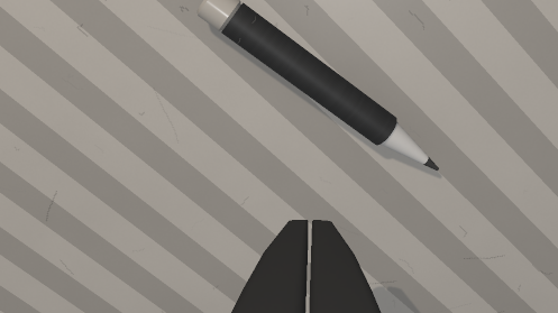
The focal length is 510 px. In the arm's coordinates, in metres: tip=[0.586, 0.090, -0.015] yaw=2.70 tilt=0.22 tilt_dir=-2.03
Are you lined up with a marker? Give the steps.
Marker: pixel (307, 73)
Spot straight below the gripper: (314, 116)
Offset right in the picture ≈ -0.001 m
Offset up in the picture ≈ 0.019 m
Picture right, in the arm's axes = (cos(yaw), sin(yaw)) = (cos(2.70), sin(2.70)) = (-0.904, 0.427)
Picture up, in the arm's axes = (-sin(yaw), cos(yaw)) = (-0.427, -0.904)
Move = offset right · picture right + offset up · picture up = -0.001 · (-0.904, 0.427) + 0.019 · (-0.427, -0.904) = (-0.007, -0.018) m
Target = tip + move = (0.586, 0.090) + (-0.007, -0.018) = (0.579, 0.072) m
Length of the move = √((-0.007)² + (-0.018)²) = 0.019 m
Lined up (within 0.02 m)? 0.019 < 0.02, so yes
